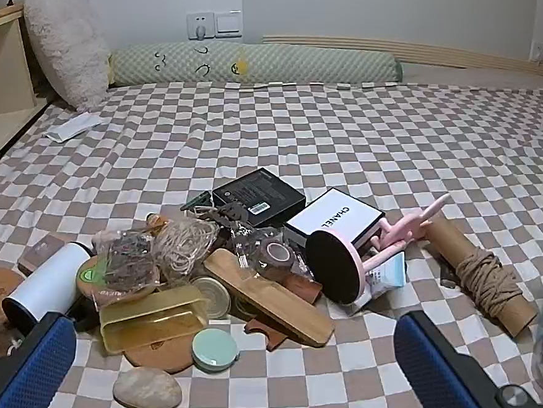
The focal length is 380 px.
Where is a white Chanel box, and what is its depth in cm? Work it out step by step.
Location: (334, 217)
Edge pixels: (301, 210), (366, 241)
Size in pixels = sqrt((366 - 301)^2 + (241 - 210)^2) = 72 px
Real size: about 9.9 cm
Depth = focal length * real size / size in pixels = 380 * 9.9 / 72 = 52.2 cm
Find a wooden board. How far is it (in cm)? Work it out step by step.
Location: (266, 299)
Edge pixels: (207, 258), (329, 337)
Size in pixels = sqrt((329 - 207)^2 + (337 - 258)^2) = 145 px
Real size: about 17.1 cm
Depth = focal length * real size / size in pixels = 380 * 17.1 / 145 = 44.8 cm
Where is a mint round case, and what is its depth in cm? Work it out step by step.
Location: (213, 350)
Edge pixels: (191, 351), (239, 351)
Size in pixels = 239 - 191 = 48 px
Real size: about 5.2 cm
Depth = focal length * real size / size in pixels = 380 * 5.2 / 48 = 41.2 cm
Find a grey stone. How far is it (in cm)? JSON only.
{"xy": [147, 389], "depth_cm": 33.8}
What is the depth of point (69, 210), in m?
0.591
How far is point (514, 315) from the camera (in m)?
0.358
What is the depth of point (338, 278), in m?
0.430
